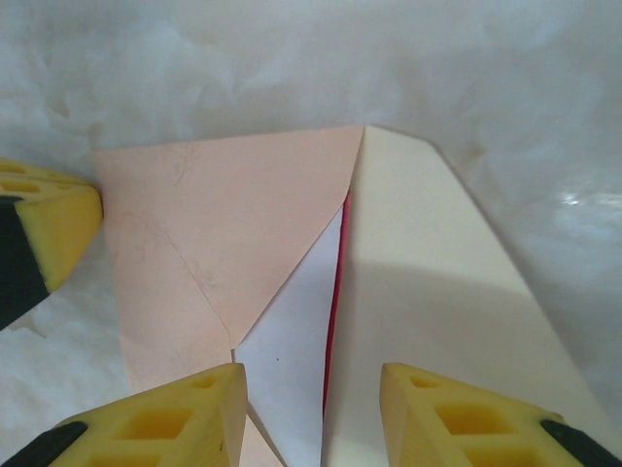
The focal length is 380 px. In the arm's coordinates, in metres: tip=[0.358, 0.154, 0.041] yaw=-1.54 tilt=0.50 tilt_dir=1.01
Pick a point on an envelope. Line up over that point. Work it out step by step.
Envelope: pixel (215, 224)
Spot straight below the gripper: (352, 334)
Error right in the picture ≈ -0.050 m
Error up in the picture ≈ 0.033 m
Picture right, in the arm's axes = (cos(yaw), sin(yaw)) = (cos(-1.54), sin(-1.54)) = (0.031, -1.000)
Picture up, in the arm's axes = (-sin(yaw), cos(yaw)) = (1.000, 0.031)
Move = error right × picture right + error up × picture up = -0.050 × (0.031, -1.000) + 0.033 × (1.000, 0.031) = (0.031, 0.051) m
New position = tip + move = (0.358, 0.154) + (0.031, 0.051) = (0.389, 0.205) m
Length of the move = √(0.031² + 0.051²) = 0.060 m
Already lined up (within 0.02 m)? 0.060 ≥ 0.02, so no
